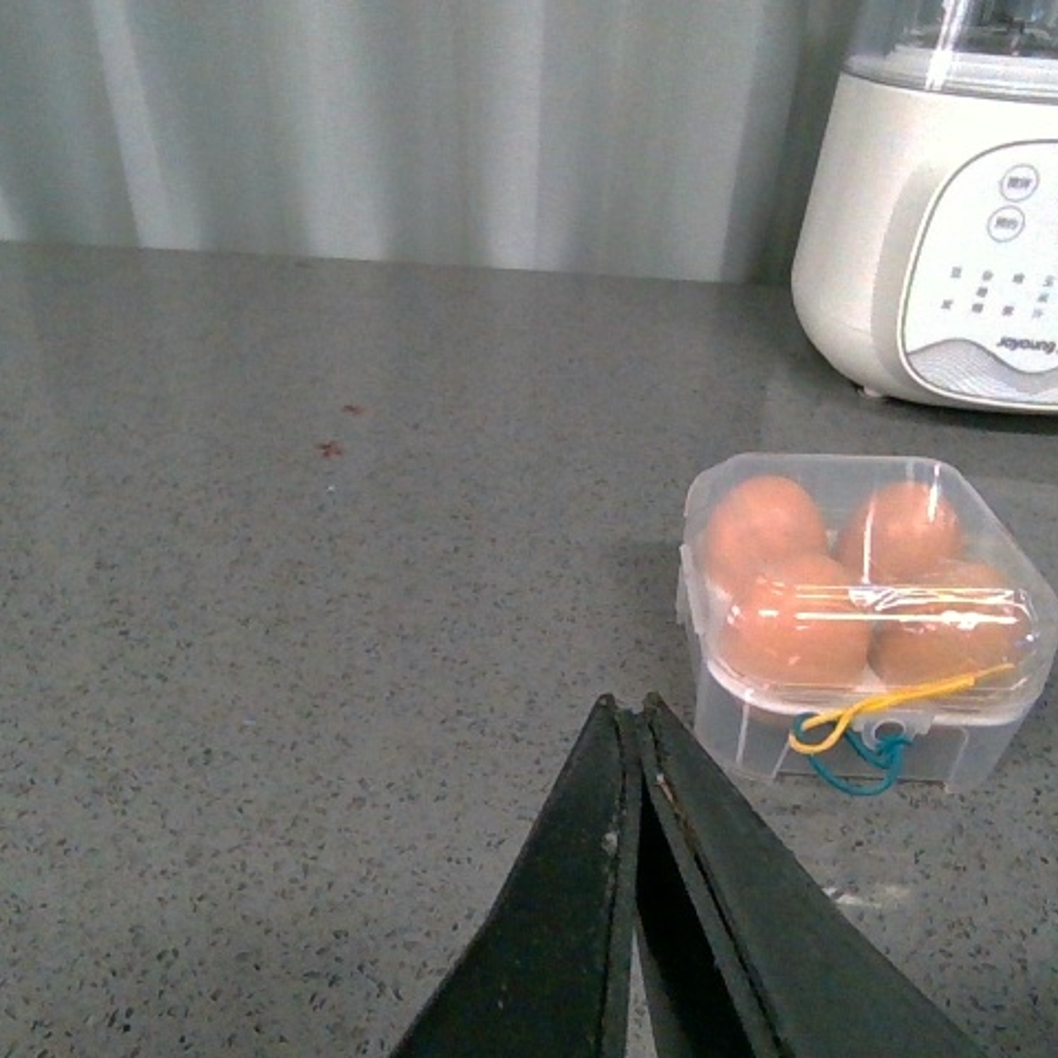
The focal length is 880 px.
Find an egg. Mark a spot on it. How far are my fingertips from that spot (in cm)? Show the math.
Where the fingertips would meet: pixel (613, 727), depth ~ 10.2 cm
Egg: pixel (794, 629), depth ~ 24.0 cm
Forward = object depth - fingertip depth = 24.0 - 10.2 = 13.8 cm
Right of the fingertips ~ 6.1 cm
Down from the fingertips ~ 0.2 cm
Distance = sqrt(forward**2 + right**2 + down**2) = sqrt(13.8**2 + 6.1**2 + 0.2**2) = 15.1 cm
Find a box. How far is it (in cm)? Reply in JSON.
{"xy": [843, 578], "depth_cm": 24.6}
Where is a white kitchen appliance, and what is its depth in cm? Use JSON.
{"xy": [1015, 247], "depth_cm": 43.1}
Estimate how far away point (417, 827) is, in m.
0.24
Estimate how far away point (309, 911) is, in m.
0.22
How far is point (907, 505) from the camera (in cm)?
28.2
